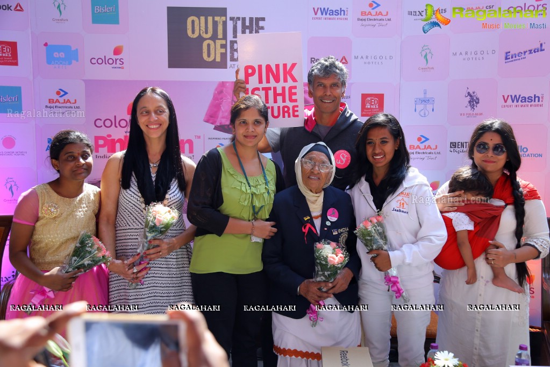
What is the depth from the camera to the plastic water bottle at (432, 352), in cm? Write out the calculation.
Opposite edges: (435, 342), (430, 360)
Real size parallel to the image plane ≈ 11.1 cm
Apparent size = sqrt((435 - 430)^2 + (360 - 342)^2) = 19 px
Focal length ≈ 420 px
Depth = focal length * real size / apparent size = 420 * 11.1 / 19 = 245.4 cm
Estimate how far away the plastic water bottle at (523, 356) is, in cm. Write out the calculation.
Opposite edges: (522, 343), (522, 365)
Real size parallel to the image plane ≈ 12.1 cm
Apparent size = 365 - 343 = 22 px
Depth = focal length * real size / apparent size = 420 * 12.1 / 22 = 231.0 cm
